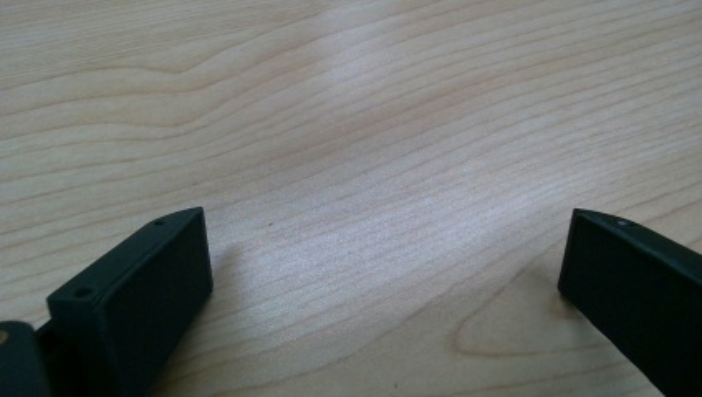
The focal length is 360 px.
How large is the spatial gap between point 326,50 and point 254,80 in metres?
0.030

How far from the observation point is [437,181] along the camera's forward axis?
110 millimetres

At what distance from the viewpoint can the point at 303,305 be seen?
0.094 metres

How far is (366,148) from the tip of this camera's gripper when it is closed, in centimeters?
2.4

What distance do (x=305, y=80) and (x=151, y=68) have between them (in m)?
0.058

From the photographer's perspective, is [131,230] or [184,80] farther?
[184,80]

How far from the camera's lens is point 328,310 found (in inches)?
3.67

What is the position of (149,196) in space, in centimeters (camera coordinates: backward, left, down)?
(-10.8, 6.1, -0.1)

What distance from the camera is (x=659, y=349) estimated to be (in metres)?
0.062

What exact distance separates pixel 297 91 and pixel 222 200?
47 millimetres

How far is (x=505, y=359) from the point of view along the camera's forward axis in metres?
0.088

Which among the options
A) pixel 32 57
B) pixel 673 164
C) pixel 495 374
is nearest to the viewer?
pixel 495 374

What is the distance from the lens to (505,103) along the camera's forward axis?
0.124 meters

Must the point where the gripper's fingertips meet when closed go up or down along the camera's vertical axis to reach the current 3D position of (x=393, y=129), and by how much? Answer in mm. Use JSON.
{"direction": "up", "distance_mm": 30}

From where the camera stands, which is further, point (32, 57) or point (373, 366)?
point (32, 57)

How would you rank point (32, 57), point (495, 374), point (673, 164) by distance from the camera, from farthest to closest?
point (32, 57) → point (673, 164) → point (495, 374)

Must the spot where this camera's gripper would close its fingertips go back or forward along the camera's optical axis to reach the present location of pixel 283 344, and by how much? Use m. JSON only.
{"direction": "back", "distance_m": 0.024}

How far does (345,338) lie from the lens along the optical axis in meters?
0.090

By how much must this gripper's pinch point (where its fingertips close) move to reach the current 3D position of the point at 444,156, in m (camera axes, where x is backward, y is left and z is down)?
(0.000, -0.020, -0.021)

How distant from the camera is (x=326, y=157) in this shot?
4.49 inches

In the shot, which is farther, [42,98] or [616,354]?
[42,98]

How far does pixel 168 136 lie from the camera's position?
11.8cm

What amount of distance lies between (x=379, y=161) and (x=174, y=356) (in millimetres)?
77

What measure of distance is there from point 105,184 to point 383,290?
9.0cm

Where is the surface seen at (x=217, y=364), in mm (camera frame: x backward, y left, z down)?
(-88, 33, 41)

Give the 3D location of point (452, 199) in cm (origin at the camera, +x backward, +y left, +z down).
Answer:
(-10.7, -3.0, 0.0)

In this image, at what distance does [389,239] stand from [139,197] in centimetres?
7.6
